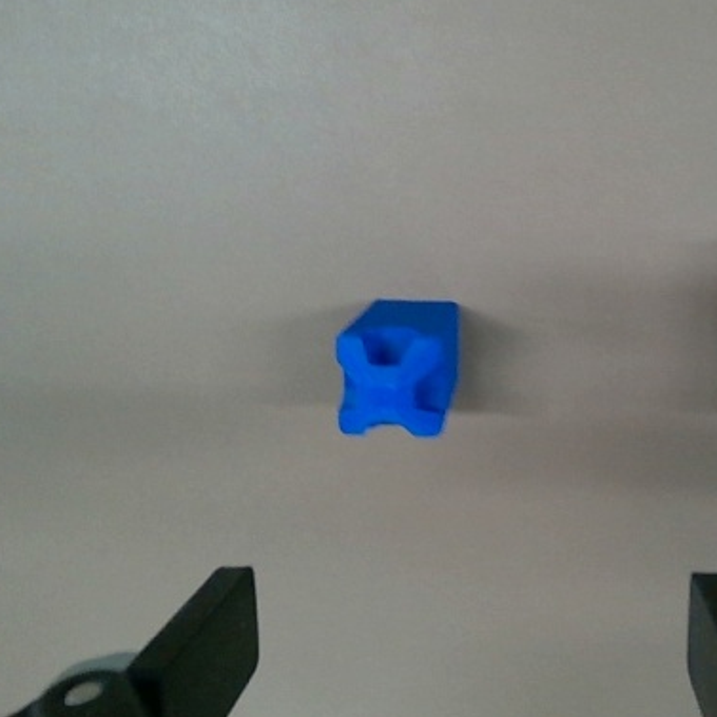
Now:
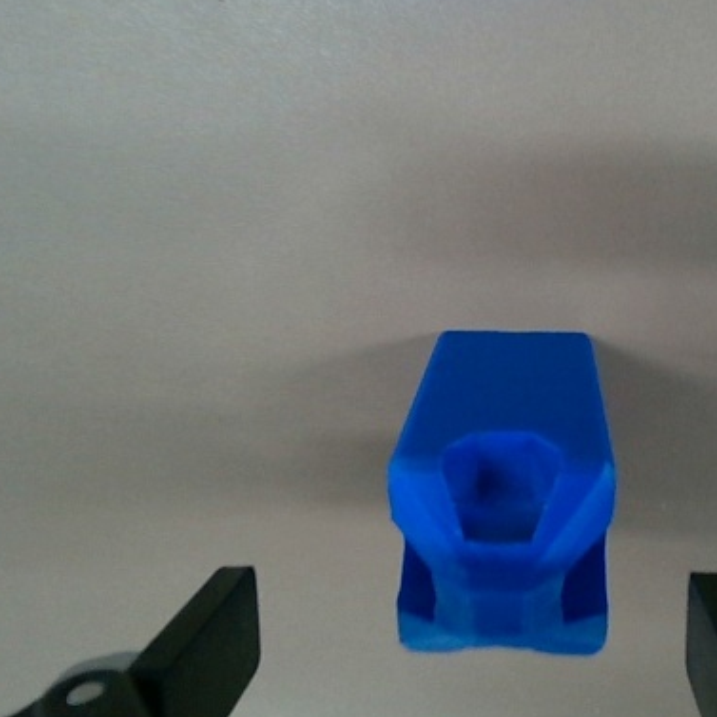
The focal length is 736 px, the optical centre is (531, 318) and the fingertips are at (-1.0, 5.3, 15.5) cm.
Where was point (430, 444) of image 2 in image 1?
[356, 329]
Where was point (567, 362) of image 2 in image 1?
[442, 313]
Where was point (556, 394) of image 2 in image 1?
[427, 320]
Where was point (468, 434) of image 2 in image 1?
[377, 328]
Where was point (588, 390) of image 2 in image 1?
[451, 324]
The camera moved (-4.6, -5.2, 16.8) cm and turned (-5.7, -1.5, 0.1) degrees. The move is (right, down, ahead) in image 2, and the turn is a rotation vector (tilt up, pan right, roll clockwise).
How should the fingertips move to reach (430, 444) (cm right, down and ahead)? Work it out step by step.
In image 1: (356, 329)
Lens distortion: small
Without the rotation = (356, 329) rotated by (5.7, 1.5, -0.1) degrees = (376, 256)
Disparity in y = 256 − 444 = -188 px
Pixels from centre = 256 − 318 = -62 px
Depth = (focal length × move down − pixels from centre × move ahead) / disparity = (736 × (-5.2) − (-62) × 16.8) / (-188) = (-3827.2 − (-1041.6)) / (-188) = -2785.6 / (-188) = 14.8 cm
Right of the camera = (x − centre x) × depth / focal length = (430 − 531) × 14.8 / 736 = -2.0 cm
Down from the camera = (y − centre y) × depth / focal length = (444 − 318) × 14.8 / 736 = 2.5 cm
From the fingertips = (right, down, depth) − fingertips = (-2.0, 2.5, 14.8) − (-1.0, 5.3, 15.5) = (-1.0, -2.8, -0.7) cm
Between the fingers? no
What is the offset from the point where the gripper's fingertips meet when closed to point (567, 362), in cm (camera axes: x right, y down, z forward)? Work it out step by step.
In image 1: (442, 313)
Lens distortion: small
Without the rotation = (442, 313) rotated by (5.7, 1.5, -0.1) degrees = (461, 240)
Disparity in y = 240 − 362 = -122 px
Pixels from centre = 240 − 318 = -78 px
Depth = (focal length × move down − pixels from centre × move ahead) / disparity = (736 × (-5.2) − (-78) × 16.8) / (-122) = (-3827.2 − (-1310.4)) / (-122) = -2516.8 / (-122) = 20.6 cm
Right of the camera = (x − centre x) × depth / focal length = (567 − 531) × 20.6 / 736 = 1.0 cm
Down from the camera = (y − centre y) × depth / focal length = (362 − 318) × 20.6 / 736 = 1.2 cm
From the fingertips = (right, down, depth) − fingertips = (1.0, 1.2, 20.6) − (-1.0, 5.3, 15.5) = (2.0, -4.1, 5.1) cm
Between the fingers? no
